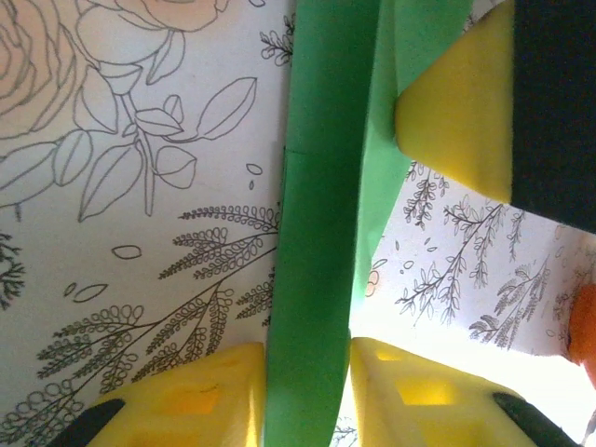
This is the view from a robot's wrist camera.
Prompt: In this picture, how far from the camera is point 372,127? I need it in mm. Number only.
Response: 94

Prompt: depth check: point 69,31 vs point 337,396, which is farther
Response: point 337,396

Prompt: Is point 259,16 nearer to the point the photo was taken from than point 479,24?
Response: no

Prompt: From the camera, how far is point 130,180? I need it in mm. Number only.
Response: 74

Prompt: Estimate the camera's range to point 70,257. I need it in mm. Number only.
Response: 69

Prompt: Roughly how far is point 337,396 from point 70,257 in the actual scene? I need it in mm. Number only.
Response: 73

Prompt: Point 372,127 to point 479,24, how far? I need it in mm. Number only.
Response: 33

